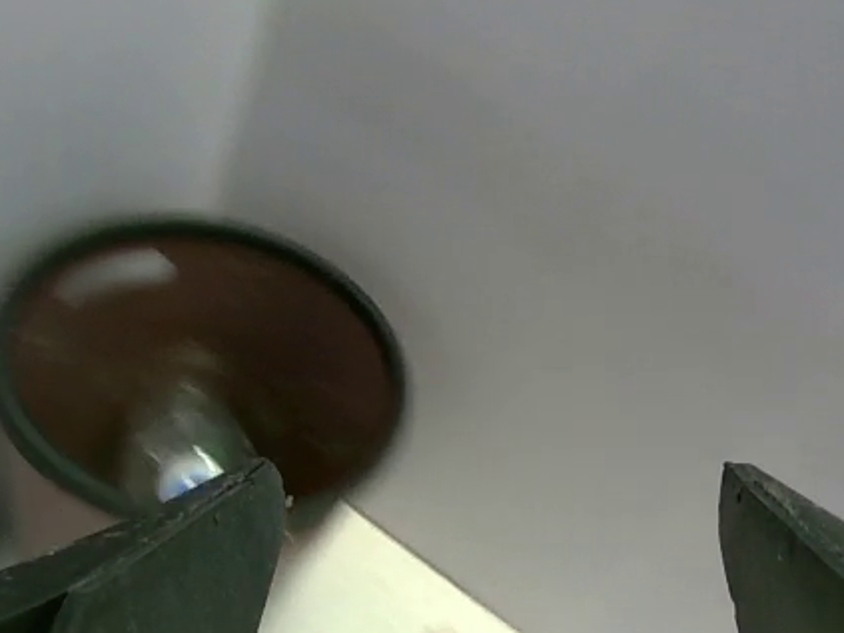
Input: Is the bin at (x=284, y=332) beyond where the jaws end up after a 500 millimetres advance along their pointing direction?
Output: Nope
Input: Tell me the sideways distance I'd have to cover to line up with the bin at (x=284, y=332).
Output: Probably 134 millimetres left.
